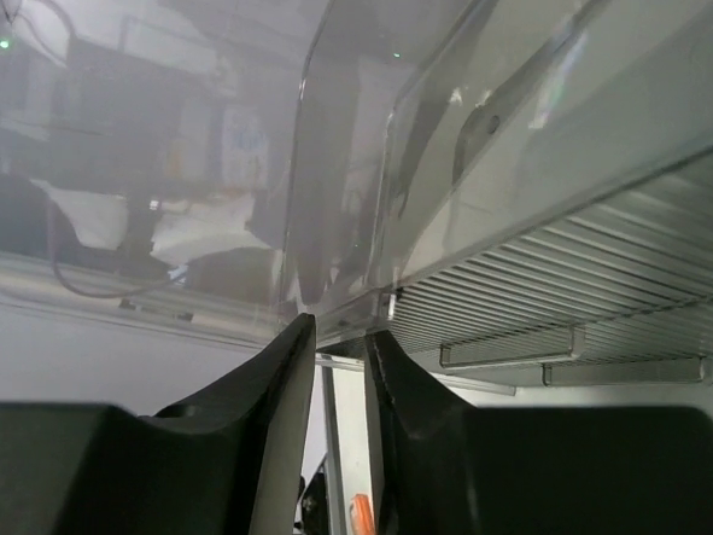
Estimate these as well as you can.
**Give the 3D distance separating the point at [659, 525] and the point at [576, 238]. Round it.**
Somewhere around 0.05 meters.

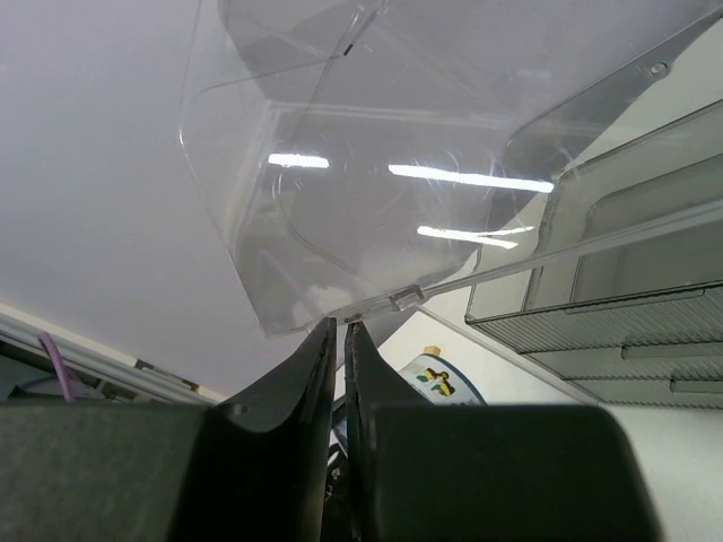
**Give the 3D distance separating the point at [54, 57] and the point at [365, 38]. Round it.**
Somewhere around 0.49 meters.

